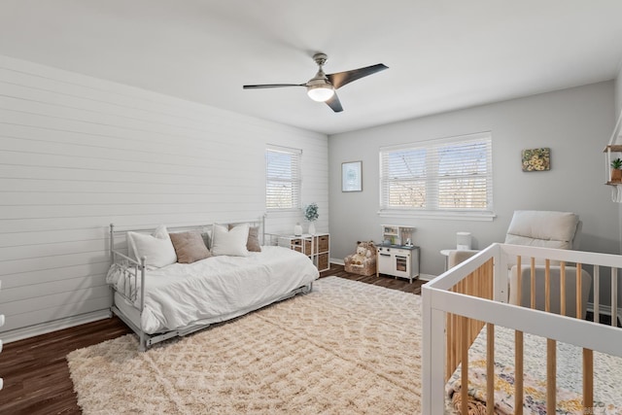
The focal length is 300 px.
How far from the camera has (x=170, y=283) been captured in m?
2.72

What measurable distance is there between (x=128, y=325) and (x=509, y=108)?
513cm

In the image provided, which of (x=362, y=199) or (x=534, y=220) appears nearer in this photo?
(x=534, y=220)

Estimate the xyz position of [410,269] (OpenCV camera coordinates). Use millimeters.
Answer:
(1525, 952, 4586)

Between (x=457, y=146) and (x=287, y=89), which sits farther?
(x=457, y=146)

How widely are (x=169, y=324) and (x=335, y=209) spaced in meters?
3.92

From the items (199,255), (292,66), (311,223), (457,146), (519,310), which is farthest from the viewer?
(311,223)

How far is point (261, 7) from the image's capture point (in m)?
2.08

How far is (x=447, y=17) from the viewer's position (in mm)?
2201

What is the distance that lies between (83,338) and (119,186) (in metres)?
1.57

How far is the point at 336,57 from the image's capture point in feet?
9.12

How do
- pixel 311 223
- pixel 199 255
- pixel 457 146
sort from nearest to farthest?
pixel 199 255
pixel 457 146
pixel 311 223

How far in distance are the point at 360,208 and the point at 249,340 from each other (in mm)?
3445

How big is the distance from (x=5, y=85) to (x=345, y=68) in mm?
3158

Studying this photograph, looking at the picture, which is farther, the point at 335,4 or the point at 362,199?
the point at 362,199

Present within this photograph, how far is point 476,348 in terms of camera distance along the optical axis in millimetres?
1653

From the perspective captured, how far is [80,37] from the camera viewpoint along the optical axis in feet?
8.03

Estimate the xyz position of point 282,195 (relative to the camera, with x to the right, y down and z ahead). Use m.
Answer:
(-0.50, -0.20, 5.23)

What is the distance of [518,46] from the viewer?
259cm

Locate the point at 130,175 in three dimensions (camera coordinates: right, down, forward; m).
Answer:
(-2.08, -0.37, 3.46)

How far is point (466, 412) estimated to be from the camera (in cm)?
114

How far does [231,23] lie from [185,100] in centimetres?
196

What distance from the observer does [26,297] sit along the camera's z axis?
2.84m
